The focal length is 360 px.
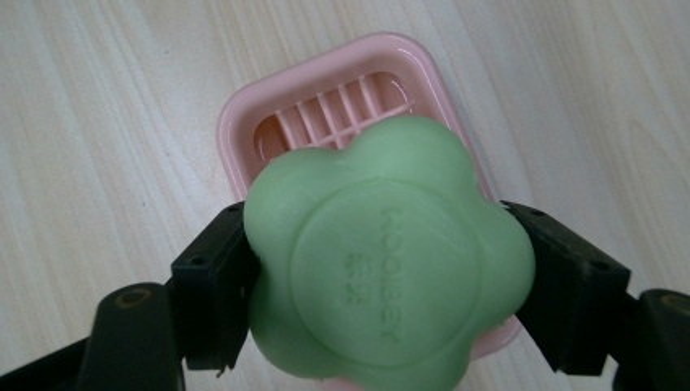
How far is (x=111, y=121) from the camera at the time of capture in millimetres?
166

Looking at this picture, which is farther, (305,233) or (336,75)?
(336,75)

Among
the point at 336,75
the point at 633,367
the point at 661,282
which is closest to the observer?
the point at 633,367

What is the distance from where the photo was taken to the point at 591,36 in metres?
0.154

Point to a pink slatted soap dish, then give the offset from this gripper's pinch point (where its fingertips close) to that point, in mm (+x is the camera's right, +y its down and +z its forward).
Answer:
(326, 98), offset (-16, -45, 27)

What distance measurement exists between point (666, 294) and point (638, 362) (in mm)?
13

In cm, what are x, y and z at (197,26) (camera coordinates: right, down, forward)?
(-6.8, -7.8, 16.4)

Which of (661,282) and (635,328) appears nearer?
(635,328)

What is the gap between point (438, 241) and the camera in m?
0.065

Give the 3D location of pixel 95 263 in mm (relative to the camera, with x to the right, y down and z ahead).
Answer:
(-117, 32, 165)

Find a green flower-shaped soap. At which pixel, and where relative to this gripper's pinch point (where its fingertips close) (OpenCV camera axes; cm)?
(383, 261), offset (-0.2, 0.6, -4.7)

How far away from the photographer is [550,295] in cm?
7.4

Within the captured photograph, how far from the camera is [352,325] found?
67 millimetres

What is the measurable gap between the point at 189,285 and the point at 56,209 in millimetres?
149

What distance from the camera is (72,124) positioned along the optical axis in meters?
0.167

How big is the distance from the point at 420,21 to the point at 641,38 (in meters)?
0.095

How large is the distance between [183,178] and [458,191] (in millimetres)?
137

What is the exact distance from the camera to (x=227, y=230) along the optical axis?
0.255 ft

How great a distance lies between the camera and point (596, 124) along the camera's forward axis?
15.3 cm
